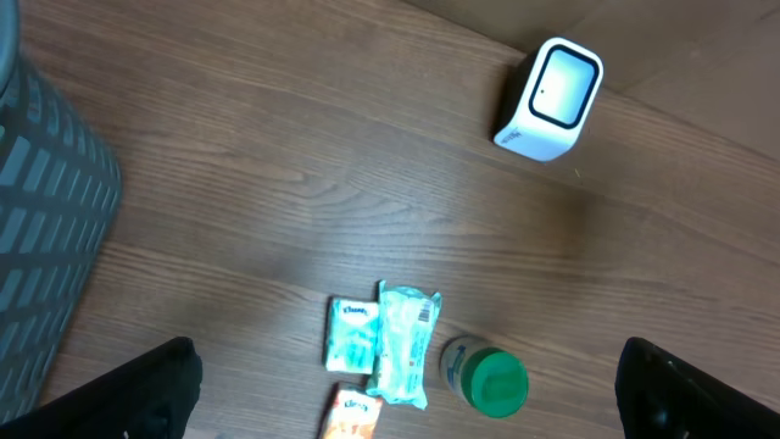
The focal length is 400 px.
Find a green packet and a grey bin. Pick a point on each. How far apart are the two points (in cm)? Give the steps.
Green packet: at (410, 309), depth ≈ 44.4 cm
Grey bin: at (61, 177), depth ≈ 26.4 cm
Offset across the image ≈ 27.5 cm
Depth offset = 44.4 - 26.4 = 18.0 cm
Straight-line distance = sqrt(offset across the image^2 + depth offset^2) = sqrt(27.5^2 + 18.0^2) = 32.9 cm
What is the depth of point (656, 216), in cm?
57.6
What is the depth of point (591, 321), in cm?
53.1
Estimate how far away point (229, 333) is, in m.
0.413
